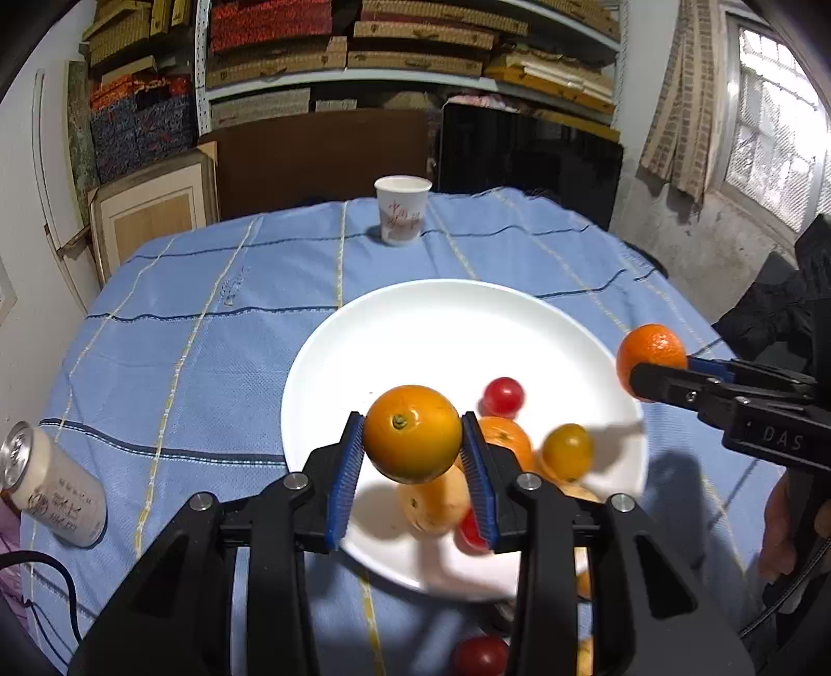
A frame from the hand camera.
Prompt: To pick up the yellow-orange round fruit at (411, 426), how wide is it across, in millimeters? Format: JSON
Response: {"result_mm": 33}

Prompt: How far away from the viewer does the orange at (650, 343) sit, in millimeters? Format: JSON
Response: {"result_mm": 135}

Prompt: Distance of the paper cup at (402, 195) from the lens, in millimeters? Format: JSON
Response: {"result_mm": 361}

